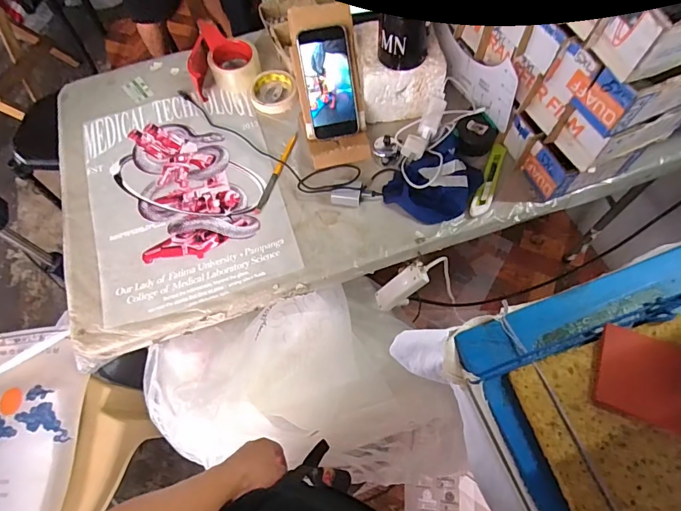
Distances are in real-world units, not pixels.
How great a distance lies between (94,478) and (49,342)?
1.006 ft

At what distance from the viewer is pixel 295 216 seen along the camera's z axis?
0.72 metres

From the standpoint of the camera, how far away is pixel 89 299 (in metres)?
0.66

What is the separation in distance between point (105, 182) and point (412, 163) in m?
0.55

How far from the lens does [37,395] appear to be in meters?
0.89

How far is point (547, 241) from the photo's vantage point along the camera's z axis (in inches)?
60.36

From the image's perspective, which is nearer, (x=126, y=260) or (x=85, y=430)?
(x=126, y=260)

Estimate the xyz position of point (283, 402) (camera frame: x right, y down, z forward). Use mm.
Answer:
(-111, 285, 821)

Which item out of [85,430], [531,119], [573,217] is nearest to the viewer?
[531,119]

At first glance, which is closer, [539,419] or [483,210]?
[539,419]

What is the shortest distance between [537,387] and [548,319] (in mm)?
76

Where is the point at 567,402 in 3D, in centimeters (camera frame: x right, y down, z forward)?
(20.4, 13.2, 38.0)

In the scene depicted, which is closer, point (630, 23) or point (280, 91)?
point (630, 23)

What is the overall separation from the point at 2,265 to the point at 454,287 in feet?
5.65

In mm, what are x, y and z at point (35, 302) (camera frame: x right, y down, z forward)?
(-1118, 171, 1550)

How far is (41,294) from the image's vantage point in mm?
1576

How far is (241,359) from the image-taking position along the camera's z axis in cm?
74.5

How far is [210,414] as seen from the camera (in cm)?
65.1

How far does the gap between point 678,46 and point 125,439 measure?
1.10 metres

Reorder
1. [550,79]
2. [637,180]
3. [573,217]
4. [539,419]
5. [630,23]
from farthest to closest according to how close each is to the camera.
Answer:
[573,217], [637,180], [550,79], [630,23], [539,419]

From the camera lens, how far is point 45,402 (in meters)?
0.89

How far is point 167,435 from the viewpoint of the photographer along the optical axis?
0.71 metres

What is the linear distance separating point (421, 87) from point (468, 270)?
888mm
